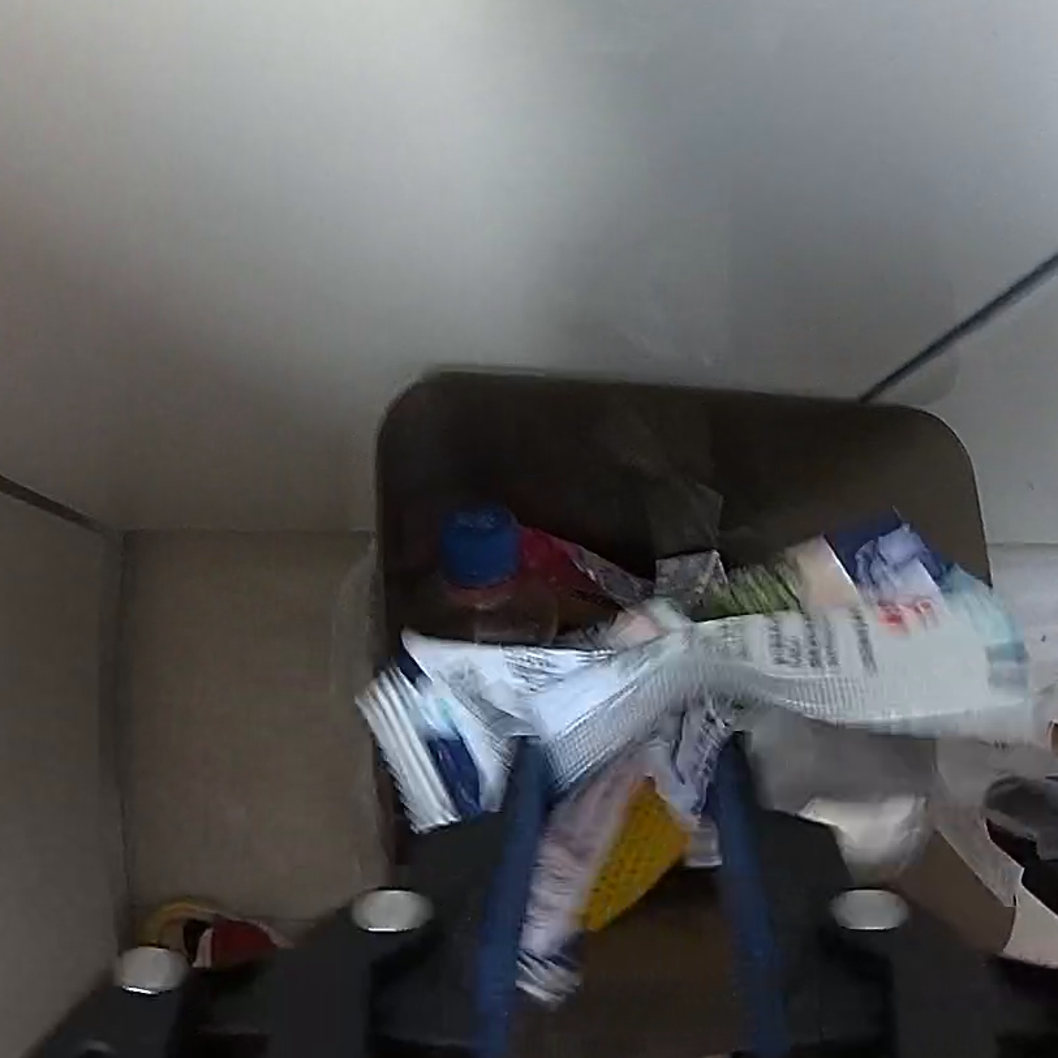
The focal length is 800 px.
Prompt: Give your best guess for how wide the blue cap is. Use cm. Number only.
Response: 2.8

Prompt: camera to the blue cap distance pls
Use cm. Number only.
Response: 27.3

